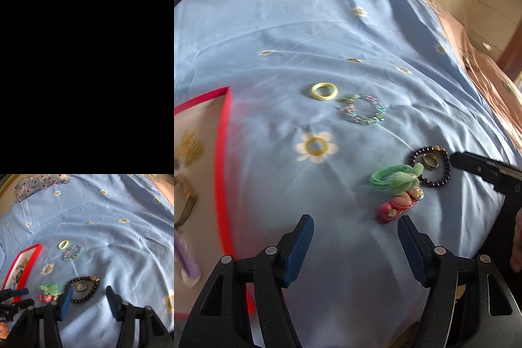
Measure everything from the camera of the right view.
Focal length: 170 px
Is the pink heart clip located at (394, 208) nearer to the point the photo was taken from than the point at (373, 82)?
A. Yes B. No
A. Yes
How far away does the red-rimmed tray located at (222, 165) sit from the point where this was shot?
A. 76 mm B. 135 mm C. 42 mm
B. 135 mm
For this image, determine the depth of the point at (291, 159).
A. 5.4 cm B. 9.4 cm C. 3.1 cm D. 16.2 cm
D. 16.2 cm
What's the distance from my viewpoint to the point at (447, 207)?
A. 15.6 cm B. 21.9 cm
A. 15.6 cm
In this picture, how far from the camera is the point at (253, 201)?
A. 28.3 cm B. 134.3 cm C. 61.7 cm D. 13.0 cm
D. 13.0 cm
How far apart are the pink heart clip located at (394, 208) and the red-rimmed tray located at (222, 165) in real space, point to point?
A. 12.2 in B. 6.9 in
B. 6.9 in
